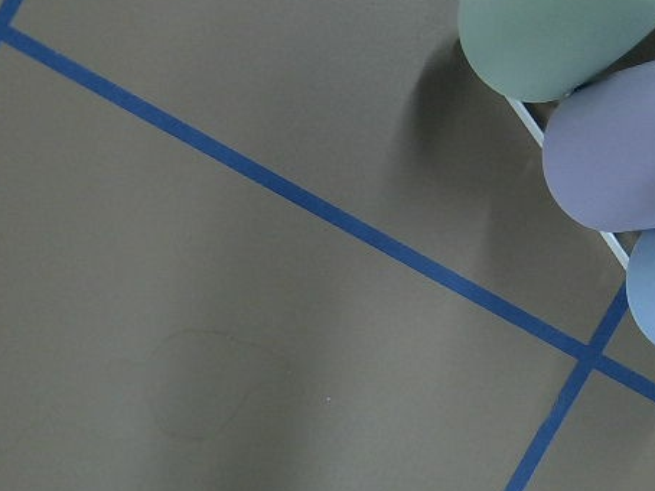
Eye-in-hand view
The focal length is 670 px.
Measured from the camera, the spot at pixel (550, 200) is 378 mm away.
The spot at pixel (243, 241) appears at a camera distance of 391 mm.
The 3D distance between the spot at pixel (374, 464) and the spot at pixel (5, 298) comes to 235 mm.
